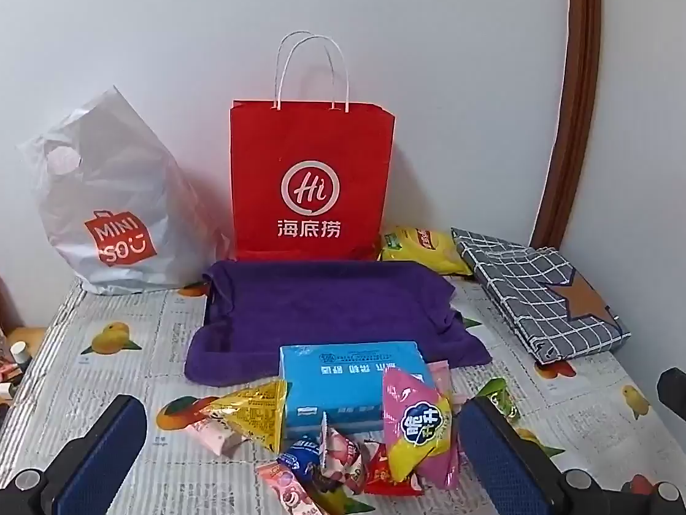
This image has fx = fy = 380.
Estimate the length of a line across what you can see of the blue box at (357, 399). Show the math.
True size ~ 9.4 cm
Edge pixels: (354, 343), (359, 431)
Size in the image = sqrt((359 - 354)**2 + (431 - 343)**2) = 88 px
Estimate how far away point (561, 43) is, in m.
0.523
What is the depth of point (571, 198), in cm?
66.3
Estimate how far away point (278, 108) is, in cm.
46.3
